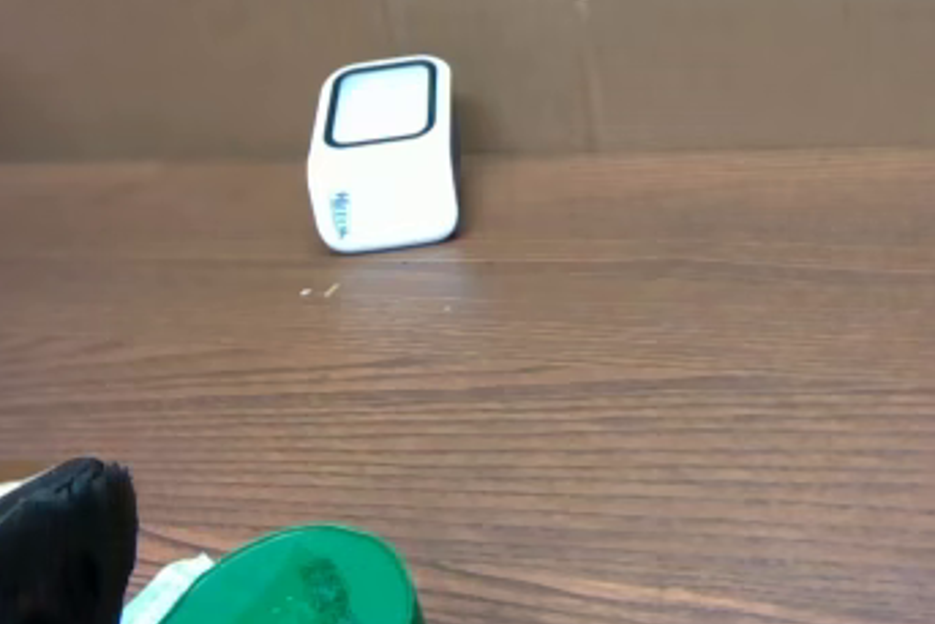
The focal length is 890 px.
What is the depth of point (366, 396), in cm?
42.3
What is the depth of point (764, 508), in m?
0.331
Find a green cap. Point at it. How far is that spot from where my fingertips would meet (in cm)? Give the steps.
Where the fingertips would meet: pixel (560, 509), depth ≈ 9.5 cm
Green cap: pixel (301, 609), depth ≈ 21.6 cm
Forward = object depth - fingertip depth = 21.6 - 9.5 = 12.1 cm
Right of the fingertips ≈ -6.4 cm
Down from the fingertips ≈ 7.0 cm
Straight-line distance = √(forward² + right² + down²) = √(12.1² + (-6.4)² + 7.0²) = 15.4 cm
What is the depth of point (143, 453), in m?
0.406
